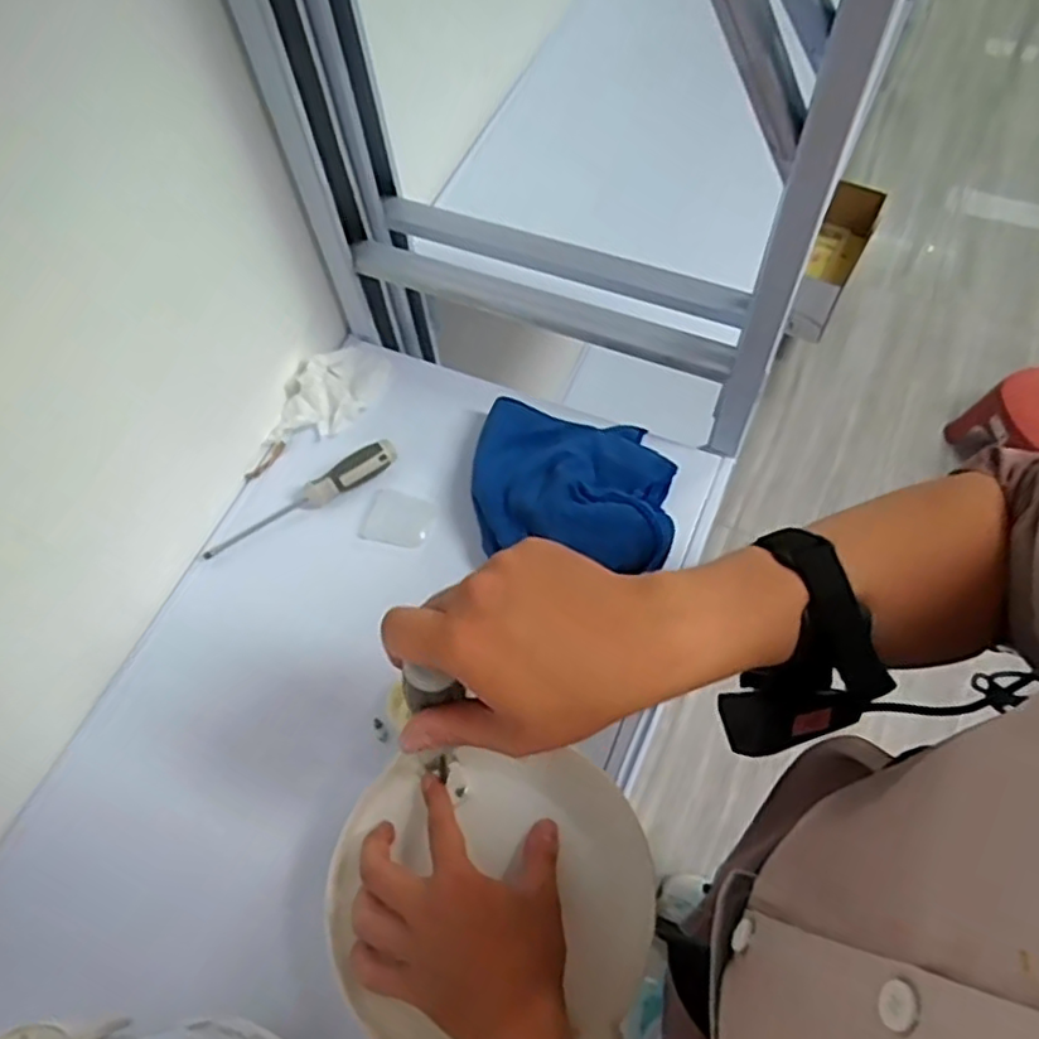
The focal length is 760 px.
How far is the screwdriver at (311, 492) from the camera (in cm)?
69.0
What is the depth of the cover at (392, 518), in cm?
68.4
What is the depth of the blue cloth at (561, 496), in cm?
65.0
